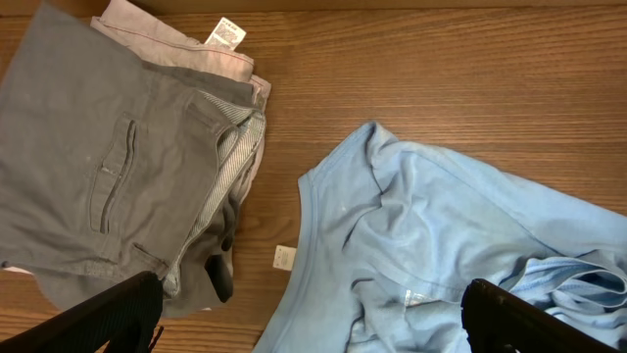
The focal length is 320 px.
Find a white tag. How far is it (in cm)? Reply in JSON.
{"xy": [227, 35], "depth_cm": 39.4}
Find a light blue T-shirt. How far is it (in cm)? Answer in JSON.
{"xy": [423, 222], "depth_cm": 35.4}
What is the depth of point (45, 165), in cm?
31.4
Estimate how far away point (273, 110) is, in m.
0.383
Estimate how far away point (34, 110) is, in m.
0.309
